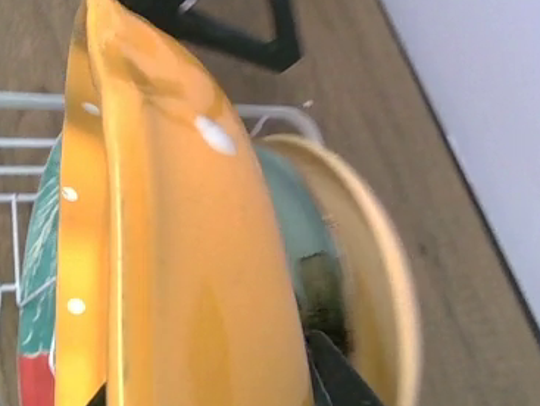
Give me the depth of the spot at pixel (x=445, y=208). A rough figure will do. 24 inches
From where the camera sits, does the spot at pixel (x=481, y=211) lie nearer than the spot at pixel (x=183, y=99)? Nope
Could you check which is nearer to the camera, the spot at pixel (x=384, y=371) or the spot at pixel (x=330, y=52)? The spot at pixel (x=384, y=371)
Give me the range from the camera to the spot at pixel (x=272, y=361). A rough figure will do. 3 inches
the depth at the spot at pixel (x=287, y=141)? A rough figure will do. 12 inches
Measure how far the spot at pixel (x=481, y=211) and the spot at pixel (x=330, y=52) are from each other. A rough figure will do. 10 inches
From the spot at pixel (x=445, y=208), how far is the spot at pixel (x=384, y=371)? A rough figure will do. 15 inches
